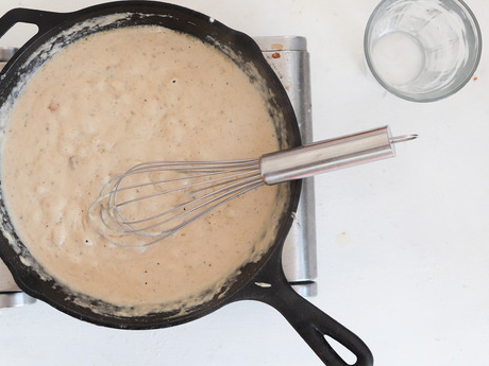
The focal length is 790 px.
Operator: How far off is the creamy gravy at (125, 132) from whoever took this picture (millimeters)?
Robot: 642 mm
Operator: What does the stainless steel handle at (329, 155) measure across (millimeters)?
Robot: 21 mm
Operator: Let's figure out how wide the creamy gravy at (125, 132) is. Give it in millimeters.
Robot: 230 mm
